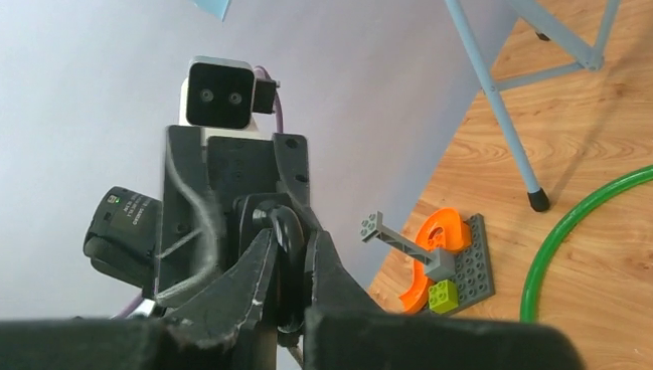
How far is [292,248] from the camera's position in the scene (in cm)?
12.1

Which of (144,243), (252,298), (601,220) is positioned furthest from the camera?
(601,220)

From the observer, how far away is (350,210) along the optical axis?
0.803 m

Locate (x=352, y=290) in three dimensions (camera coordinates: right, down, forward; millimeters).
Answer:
(5, 22, 91)

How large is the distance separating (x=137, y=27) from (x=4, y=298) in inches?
19.01

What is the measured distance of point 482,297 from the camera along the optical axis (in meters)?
0.525

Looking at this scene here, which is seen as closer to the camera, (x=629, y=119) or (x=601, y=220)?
(x=601, y=220)

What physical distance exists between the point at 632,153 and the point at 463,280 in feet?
0.765

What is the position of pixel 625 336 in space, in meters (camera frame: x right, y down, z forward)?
(0.253, 0.128, 0.373)

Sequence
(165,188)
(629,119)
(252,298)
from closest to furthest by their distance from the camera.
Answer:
(252,298), (165,188), (629,119)

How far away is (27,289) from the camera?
0.669 m

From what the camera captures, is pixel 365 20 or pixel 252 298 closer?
pixel 252 298

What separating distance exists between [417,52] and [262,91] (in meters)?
0.593

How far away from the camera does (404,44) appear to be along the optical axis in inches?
31.40

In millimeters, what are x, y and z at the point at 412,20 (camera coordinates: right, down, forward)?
(155, -300, 797)

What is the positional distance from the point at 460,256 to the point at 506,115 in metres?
0.201

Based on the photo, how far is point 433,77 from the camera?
818 millimetres

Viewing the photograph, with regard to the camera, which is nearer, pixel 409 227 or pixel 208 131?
pixel 208 131

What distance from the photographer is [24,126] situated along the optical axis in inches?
25.26

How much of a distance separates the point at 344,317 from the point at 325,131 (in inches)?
29.47

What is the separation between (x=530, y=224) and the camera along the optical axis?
0.525m

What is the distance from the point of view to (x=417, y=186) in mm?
831

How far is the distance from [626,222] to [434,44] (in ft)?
1.631
